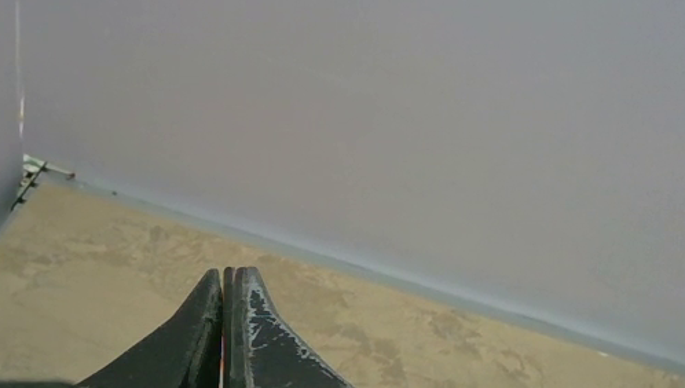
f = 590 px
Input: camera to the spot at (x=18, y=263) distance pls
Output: 55.5 centimetres
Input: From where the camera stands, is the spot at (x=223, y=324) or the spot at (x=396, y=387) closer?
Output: the spot at (x=223, y=324)
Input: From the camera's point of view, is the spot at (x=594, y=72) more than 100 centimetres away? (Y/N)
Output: N
